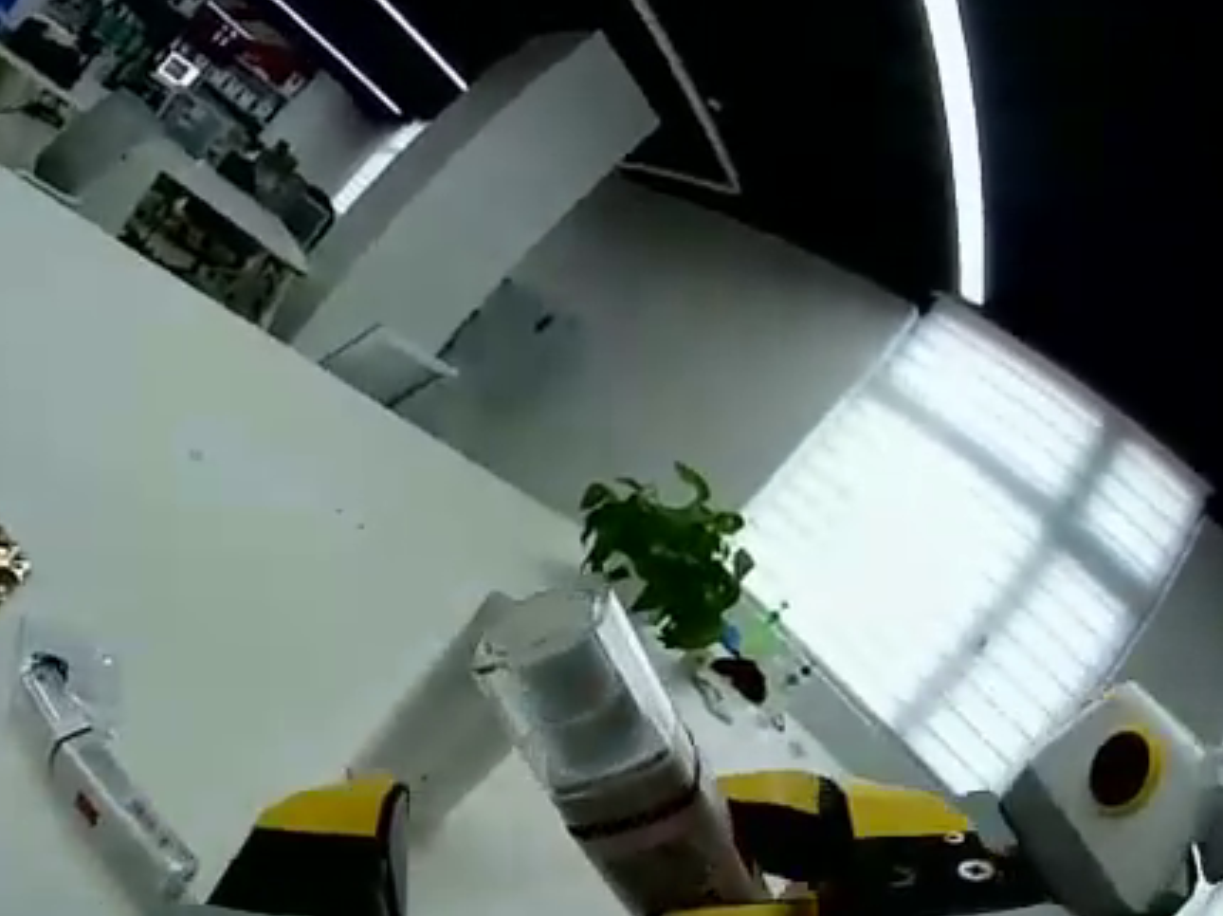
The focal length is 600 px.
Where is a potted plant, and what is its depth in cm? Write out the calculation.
Pixel: (675, 547)
Edge pixels: (606, 483), (730, 608)
Span in the image = sqrt((730 - 606)^2 + (608 - 483)^2) = 176 px
True span ≈ 34.6 cm
Distance = focal length * true span / span in the image = 600 * 34.6 / 176 = 118.0 cm
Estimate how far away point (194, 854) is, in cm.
20.9
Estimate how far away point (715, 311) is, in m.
3.16
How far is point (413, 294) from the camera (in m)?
2.83
